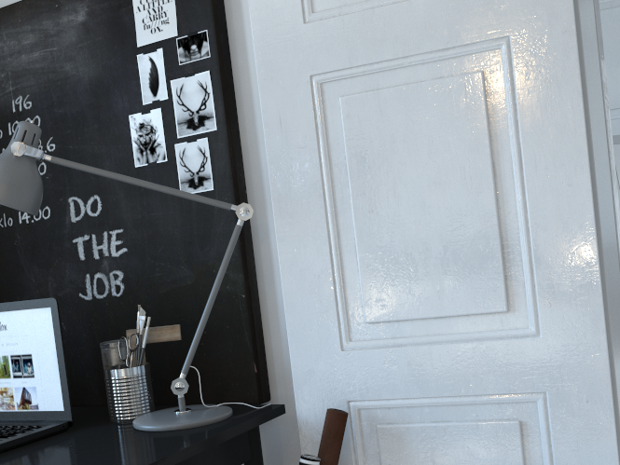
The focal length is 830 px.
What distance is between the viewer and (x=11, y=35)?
237 cm

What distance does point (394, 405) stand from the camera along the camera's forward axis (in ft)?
5.85

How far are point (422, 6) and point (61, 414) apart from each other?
1218 millimetres

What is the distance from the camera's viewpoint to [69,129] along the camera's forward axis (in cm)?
229

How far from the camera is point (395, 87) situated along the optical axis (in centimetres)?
177

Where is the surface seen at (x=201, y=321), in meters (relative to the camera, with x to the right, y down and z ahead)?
(-0.25, 0.20, 1.87)

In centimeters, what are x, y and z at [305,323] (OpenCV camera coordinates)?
(-1, 20, 184)

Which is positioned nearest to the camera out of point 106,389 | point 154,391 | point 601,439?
point 601,439

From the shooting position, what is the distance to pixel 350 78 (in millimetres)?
1809

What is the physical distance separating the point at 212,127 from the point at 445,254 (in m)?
0.69

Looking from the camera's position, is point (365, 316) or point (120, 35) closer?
point (365, 316)

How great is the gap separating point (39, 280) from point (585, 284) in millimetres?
1502

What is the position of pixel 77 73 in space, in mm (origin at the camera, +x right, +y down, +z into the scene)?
(-634, -434, 2264)

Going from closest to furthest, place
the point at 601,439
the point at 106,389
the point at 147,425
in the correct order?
the point at 601,439, the point at 147,425, the point at 106,389

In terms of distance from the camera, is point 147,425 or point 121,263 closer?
point 147,425

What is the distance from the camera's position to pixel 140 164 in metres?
2.18

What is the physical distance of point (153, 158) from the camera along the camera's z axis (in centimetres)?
216

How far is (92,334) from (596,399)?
133cm

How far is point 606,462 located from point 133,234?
4.19 ft

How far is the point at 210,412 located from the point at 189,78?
2.74ft

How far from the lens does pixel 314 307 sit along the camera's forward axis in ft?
6.02

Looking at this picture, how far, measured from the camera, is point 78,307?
230 centimetres
